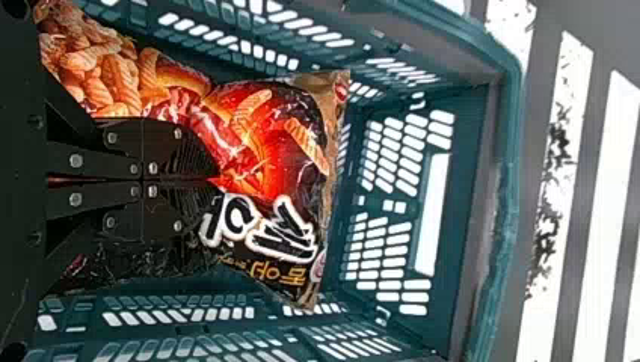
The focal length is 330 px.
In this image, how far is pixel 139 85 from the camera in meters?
0.202

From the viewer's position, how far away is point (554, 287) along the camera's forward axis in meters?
2.036

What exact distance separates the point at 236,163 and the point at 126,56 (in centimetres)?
9.4

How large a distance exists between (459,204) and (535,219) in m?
2.024

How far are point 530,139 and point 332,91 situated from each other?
1975 millimetres

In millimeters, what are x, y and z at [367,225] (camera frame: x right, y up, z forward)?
(45, -44, 311)

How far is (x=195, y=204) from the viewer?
186mm

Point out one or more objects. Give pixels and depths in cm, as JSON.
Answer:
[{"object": "crate", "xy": [473, 219], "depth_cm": 21.5}]

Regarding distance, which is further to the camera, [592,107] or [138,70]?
[592,107]

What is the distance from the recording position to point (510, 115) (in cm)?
21.2

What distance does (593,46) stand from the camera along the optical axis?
2107mm

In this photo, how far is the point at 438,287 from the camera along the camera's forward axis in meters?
0.230

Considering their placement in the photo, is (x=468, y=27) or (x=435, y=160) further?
(x=435, y=160)

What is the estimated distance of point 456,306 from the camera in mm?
215

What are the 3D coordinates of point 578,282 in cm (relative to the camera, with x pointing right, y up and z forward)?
(175.2, -70.2, 219.5)

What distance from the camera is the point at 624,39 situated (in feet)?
7.472

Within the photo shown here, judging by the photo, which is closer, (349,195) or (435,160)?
(435,160)

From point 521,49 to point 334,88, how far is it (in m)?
1.934
